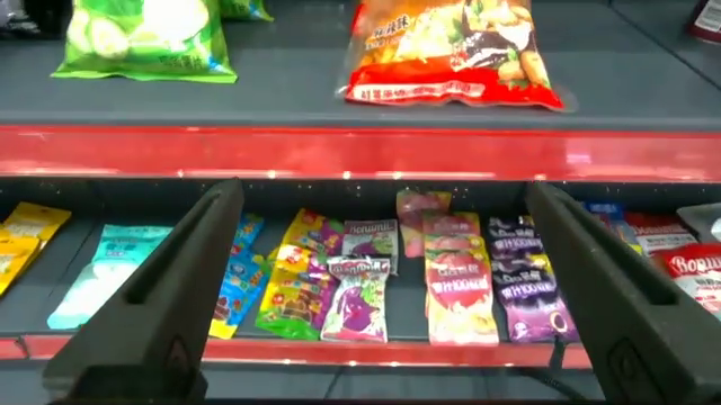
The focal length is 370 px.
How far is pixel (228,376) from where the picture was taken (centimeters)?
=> 90.1cm, roughly.
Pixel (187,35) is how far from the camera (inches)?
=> Maybe 12.5in.
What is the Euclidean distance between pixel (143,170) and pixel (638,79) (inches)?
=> About 17.5in.
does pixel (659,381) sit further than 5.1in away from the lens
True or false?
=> False
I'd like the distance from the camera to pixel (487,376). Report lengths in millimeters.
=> Estimated at 928mm.
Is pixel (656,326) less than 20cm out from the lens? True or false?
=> True
